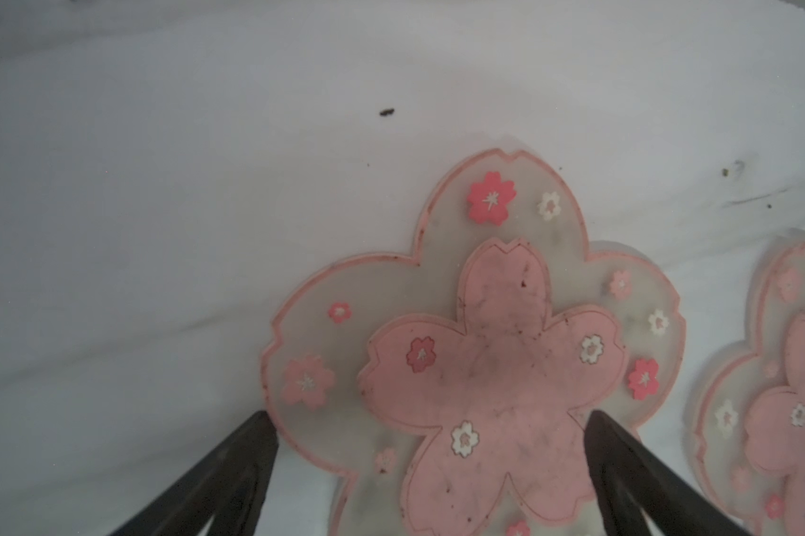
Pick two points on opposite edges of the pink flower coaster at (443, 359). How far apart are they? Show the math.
Actual size ≈ 13.6 cm
Edge pixels: (335, 498), (646, 261)
Apparent size = √((646 - 335)² + (498 - 261)²) = 391 px
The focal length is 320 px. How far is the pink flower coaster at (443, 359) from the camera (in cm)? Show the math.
Distance from the camera = focal length · actual size / apparent size = 320 · 13.6 / 391 = 11.1 cm
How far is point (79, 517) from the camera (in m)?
0.084
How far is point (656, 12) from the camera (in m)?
0.130
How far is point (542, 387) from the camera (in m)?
0.115
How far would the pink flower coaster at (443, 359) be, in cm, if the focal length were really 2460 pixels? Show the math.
Distance from the camera = focal length · actual size / apparent size = 2460 · 13.6 / 391 = 85.6 cm
